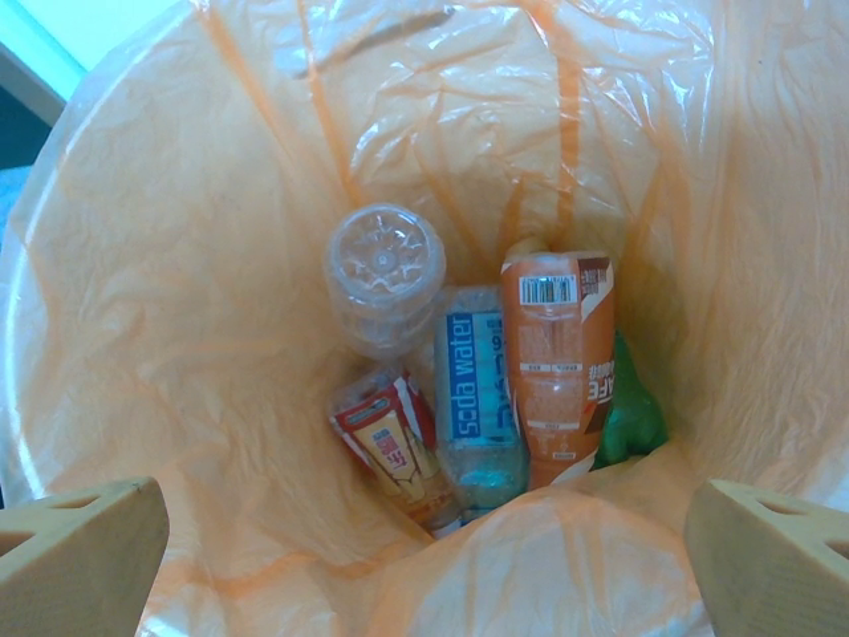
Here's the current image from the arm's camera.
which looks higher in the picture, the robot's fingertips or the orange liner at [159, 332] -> The orange liner at [159, 332] is higher in the picture.
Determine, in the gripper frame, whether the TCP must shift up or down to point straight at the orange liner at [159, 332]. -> The gripper should go down.
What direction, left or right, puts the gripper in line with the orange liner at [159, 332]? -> My answer: left.
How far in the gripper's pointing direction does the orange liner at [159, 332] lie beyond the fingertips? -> 5.0 in ahead.
